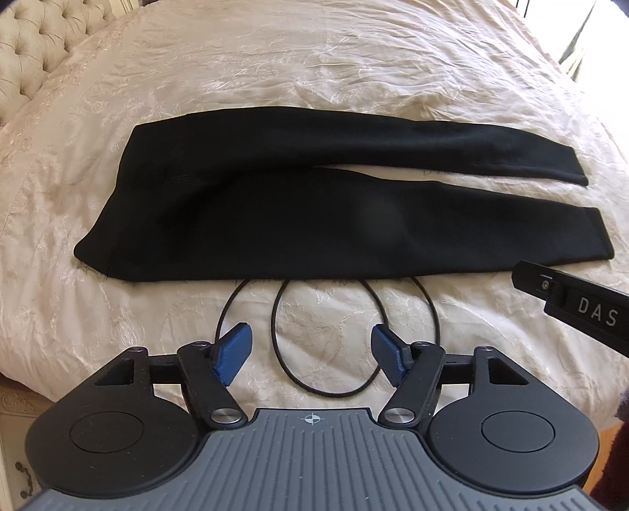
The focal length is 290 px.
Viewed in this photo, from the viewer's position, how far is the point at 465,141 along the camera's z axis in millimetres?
380

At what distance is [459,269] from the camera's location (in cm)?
30.4

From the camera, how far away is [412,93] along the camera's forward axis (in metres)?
0.44

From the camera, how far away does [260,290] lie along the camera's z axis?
0.984ft

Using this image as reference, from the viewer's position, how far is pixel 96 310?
0.29 m

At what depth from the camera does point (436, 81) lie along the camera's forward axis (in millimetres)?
461

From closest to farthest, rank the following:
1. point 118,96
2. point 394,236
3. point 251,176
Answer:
1. point 394,236
2. point 251,176
3. point 118,96

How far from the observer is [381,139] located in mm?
387

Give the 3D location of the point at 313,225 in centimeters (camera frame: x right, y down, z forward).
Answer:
(0.2, -4.2, 33.4)

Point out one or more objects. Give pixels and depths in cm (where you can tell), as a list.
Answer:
- cream bedspread [314, 63]: 49.1 cm
- thin black cable [274, 334]

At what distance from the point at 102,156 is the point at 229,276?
1.333 feet

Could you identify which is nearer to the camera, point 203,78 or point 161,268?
point 161,268

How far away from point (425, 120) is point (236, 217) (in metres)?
0.34

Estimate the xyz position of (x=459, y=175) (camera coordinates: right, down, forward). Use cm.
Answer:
(20.9, -12.2, 36.3)

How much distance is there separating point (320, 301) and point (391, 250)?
99 mm

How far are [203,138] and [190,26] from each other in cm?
73.5

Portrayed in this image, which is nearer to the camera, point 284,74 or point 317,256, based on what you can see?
point 317,256

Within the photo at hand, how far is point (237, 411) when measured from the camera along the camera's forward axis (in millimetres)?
62
